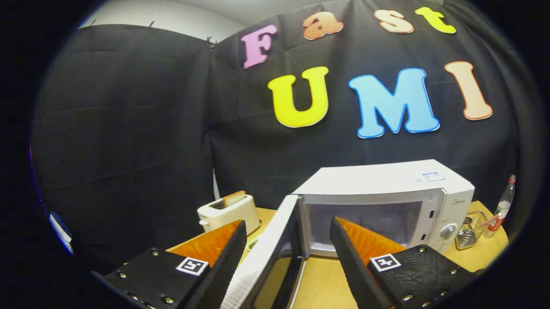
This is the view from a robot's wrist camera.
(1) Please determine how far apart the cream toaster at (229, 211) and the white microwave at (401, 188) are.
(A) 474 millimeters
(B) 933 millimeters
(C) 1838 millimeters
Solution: (A) 474 millimeters
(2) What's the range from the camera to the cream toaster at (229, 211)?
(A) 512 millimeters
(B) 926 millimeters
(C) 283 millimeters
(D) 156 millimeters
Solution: (A) 512 millimeters
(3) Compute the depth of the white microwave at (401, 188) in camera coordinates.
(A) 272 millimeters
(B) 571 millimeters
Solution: (A) 272 millimeters
